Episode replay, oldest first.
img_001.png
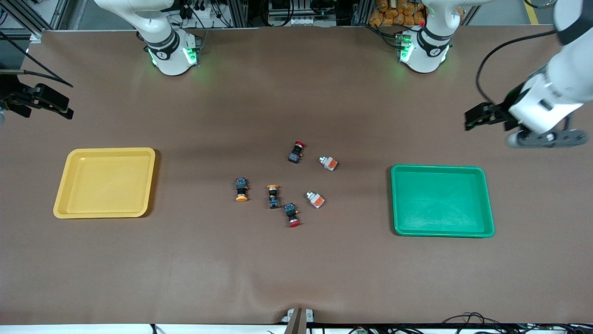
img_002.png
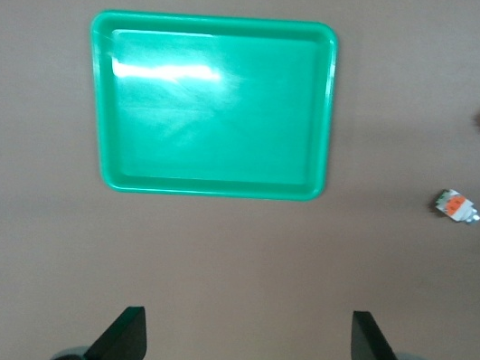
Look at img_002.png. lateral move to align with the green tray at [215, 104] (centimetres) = left: 7.4
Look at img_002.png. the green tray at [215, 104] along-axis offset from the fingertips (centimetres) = 37.5
